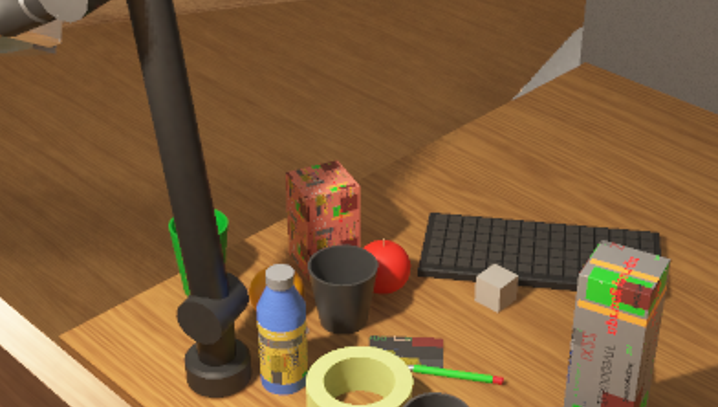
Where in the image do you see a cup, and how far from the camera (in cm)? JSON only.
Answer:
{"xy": [343, 301], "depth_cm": 138.9}

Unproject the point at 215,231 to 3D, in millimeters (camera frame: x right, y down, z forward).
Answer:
(-147, 29, 1253)

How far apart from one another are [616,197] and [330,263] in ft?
1.501

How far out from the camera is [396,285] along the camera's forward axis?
1.465 meters

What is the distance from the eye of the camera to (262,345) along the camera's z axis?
4.314 ft

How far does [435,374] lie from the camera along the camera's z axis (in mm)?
1362

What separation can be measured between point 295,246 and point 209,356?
0.250m

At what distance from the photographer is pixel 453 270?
4.948 feet

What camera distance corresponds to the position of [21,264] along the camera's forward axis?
2.591 metres

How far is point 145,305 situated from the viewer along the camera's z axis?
147.6 cm

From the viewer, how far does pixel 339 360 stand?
4.315 ft

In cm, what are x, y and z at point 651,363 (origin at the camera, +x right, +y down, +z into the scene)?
(29.7, 16.3, 123.7)

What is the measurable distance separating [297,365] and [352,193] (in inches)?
9.66

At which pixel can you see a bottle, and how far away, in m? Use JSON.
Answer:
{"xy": [282, 332], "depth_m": 1.293}

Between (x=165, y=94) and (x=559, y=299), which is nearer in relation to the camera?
(x=165, y=94)

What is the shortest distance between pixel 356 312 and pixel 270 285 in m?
0.163

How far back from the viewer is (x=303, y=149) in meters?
2.988
